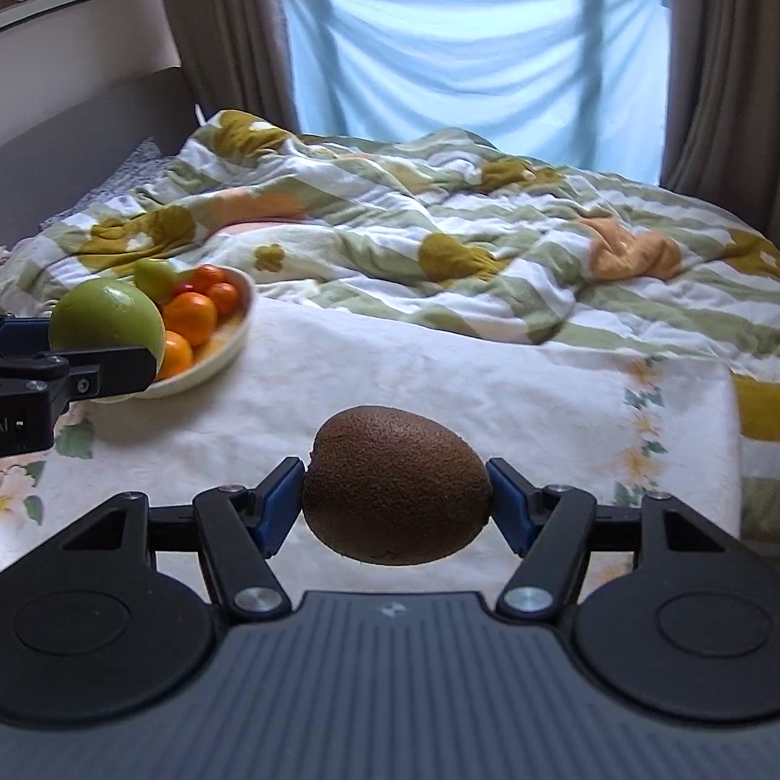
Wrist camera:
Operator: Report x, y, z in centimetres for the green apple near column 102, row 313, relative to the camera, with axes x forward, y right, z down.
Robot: (16.3, -11.9, -1.8)
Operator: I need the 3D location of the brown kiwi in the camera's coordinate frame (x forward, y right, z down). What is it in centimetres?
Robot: (11.6, 0.1, 3.4)
